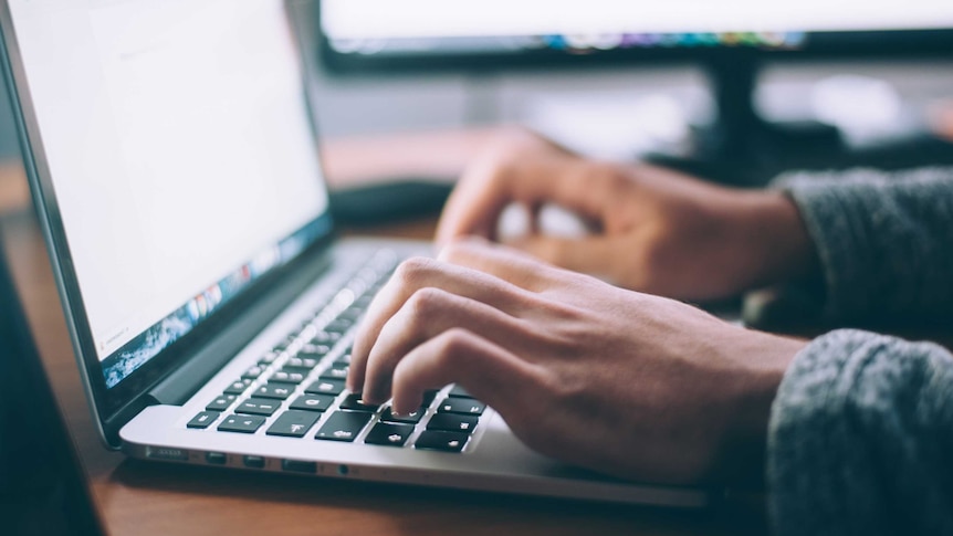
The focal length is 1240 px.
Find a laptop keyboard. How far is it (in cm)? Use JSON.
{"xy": [322, 392], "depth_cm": 49.6}
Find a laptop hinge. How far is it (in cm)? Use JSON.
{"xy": [234, 337], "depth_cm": 55.6}
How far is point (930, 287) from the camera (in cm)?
59.3
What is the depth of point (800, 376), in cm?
43.8
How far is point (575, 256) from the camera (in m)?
0.638
